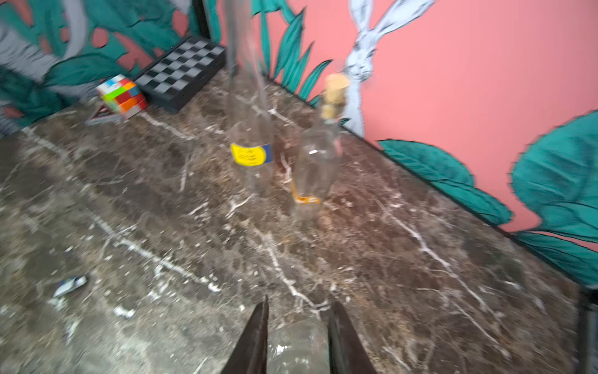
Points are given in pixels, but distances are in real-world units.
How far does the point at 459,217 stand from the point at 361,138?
0.946 ft

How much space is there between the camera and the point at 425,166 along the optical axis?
20.49 inches

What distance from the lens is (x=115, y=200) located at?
15.92 inches

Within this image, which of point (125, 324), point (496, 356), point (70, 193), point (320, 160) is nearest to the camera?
point (320, 160)

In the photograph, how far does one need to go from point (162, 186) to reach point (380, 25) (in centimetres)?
52.3

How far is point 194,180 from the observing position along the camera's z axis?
442mm

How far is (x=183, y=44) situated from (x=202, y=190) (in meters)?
0.444

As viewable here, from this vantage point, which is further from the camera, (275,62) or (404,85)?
(275,62)

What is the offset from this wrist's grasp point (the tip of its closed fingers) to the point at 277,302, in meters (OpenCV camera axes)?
(-0.031, 0.122, 0.258)

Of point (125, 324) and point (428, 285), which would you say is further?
point (428, 285)

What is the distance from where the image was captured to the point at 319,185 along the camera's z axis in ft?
0.972

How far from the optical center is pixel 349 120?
1.883 ft

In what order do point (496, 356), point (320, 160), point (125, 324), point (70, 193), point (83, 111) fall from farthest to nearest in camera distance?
1. point (83, 111)
2. point (70, 193)
3. point (496, 356)
4. point (125, 324)
5. point (320, 160)

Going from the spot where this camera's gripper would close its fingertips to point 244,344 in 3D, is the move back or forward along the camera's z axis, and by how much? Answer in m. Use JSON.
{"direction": "back", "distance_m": 0.025}

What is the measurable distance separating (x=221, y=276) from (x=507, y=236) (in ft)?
2.002

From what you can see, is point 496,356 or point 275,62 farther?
point 275,62

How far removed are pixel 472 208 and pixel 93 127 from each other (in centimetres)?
90.9

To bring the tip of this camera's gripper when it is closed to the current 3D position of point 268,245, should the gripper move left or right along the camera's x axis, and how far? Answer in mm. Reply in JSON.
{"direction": "left", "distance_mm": 53}

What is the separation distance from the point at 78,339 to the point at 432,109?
2.339 ft

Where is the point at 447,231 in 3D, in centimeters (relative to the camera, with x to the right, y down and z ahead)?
(32.6, 7.8, 45.0)

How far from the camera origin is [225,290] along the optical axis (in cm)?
35.3

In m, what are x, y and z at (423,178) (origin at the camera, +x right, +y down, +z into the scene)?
(0.322, -0.034, 0.531)

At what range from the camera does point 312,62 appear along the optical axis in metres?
0.538

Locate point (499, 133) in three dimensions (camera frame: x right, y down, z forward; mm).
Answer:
(378, -103, 388)

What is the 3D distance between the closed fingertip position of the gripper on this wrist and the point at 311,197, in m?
0.235

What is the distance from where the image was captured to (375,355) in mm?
332

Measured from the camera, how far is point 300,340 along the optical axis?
329 mm
